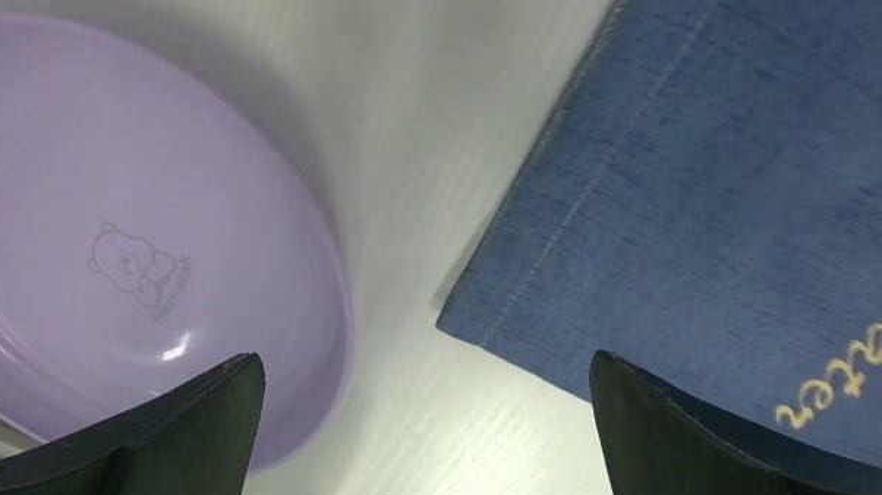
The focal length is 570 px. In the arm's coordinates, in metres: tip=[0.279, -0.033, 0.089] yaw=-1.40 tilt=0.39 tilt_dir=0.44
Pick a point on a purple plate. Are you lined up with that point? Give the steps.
Purple plate: at (106, 235)
Spot straight below the gripper: (447, 253)
Error right in the picture ~ -0.141 m
Error up in the picture ~ 0.001 m
Picture right, in the arm's axes = (cos(yaw), sin(yaw)) = (cos(-1.40), sin(-1.40)) = (0.170, -0.985)
Picture up, in the arm's axes = (-sin(yaw), cos(yaw)) = (0.985, 0.170)
Move = error right * picture right + error up * picture up = -0.141 * (0.170, -0.985) + 0.001 * (0.985, 0.170) = (-0.023, 0.139) m
Target = tip + move = (0.279, -0.033) + (-0.023, 0.139) = (0.256, 0.106) m
Distance to move = sqrt((-0.023)**2 + 0.139**2) = 0.141 m
Lined up (within 0.02 m)? 0.141 >= 0.02, so no
